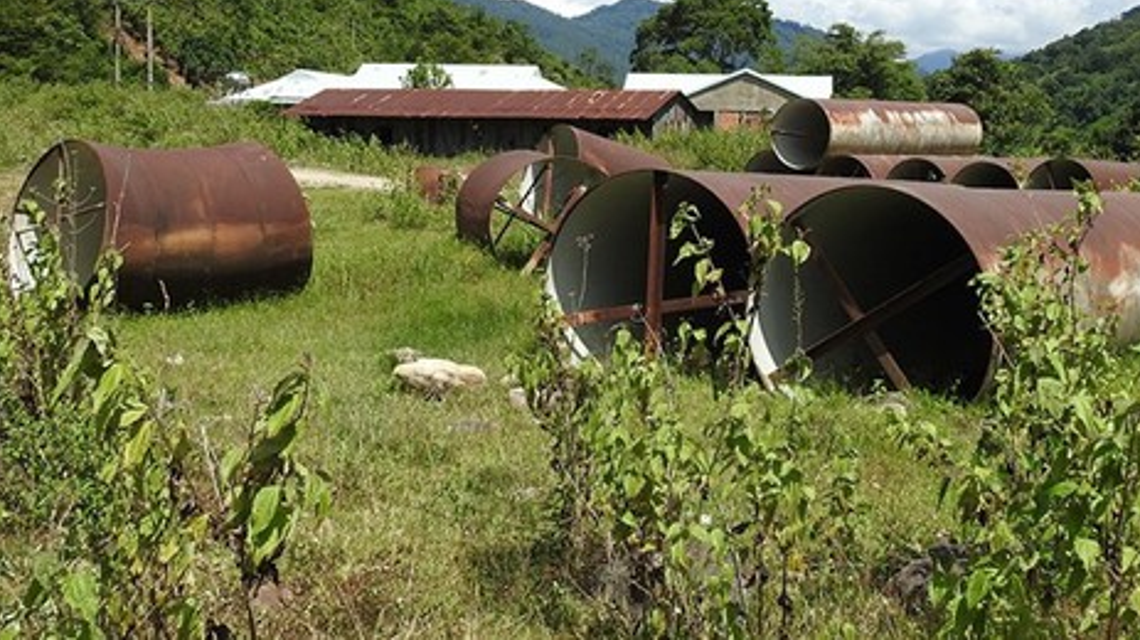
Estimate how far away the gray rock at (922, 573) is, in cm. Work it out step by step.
Opposite edges: (954, 539), (898, 601)
Actual size ≈ 29.2 cm
Apparent size = √((954 - 898)² + (601 - 539)²) = 84 px
Focal length ≈ 1160 px
Distance from the camera = focal length · actual size / apparent size = 1160 · 29.2 / 84 = 403.2 cm
